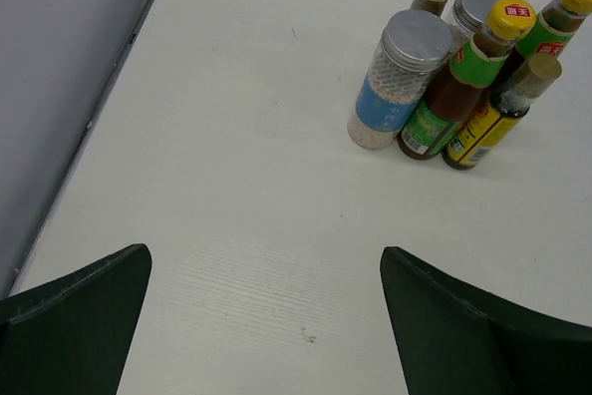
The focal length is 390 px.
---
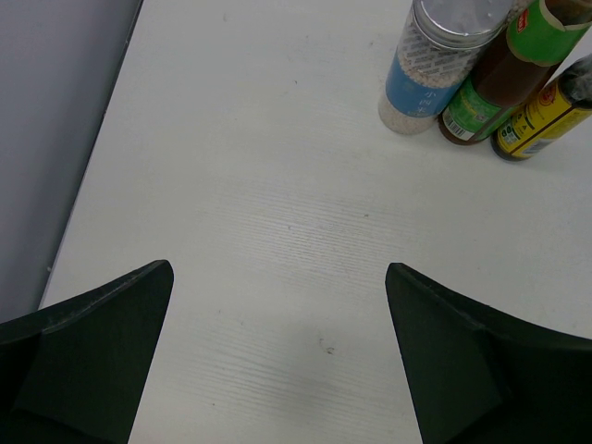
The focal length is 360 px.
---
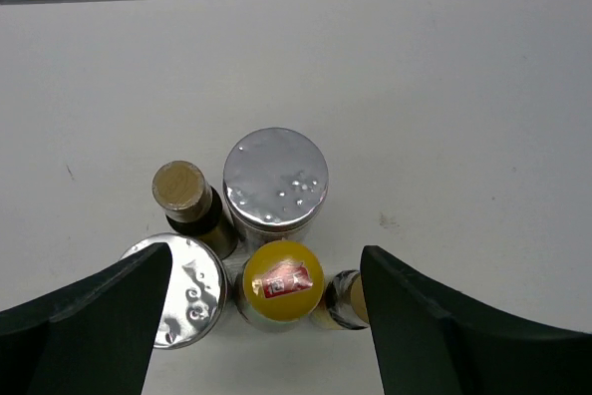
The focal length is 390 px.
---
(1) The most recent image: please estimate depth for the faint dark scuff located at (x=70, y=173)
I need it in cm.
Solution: 35.4 cm
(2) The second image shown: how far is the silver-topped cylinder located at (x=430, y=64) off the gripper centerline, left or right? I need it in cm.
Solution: right by 9.9 cm
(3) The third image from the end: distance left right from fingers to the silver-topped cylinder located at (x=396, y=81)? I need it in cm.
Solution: right by 10.5 cm
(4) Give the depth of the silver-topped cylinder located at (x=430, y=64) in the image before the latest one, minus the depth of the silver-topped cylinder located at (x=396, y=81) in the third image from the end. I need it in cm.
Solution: -9.1 cm
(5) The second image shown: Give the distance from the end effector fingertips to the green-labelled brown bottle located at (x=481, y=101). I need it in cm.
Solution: 23.1 cm
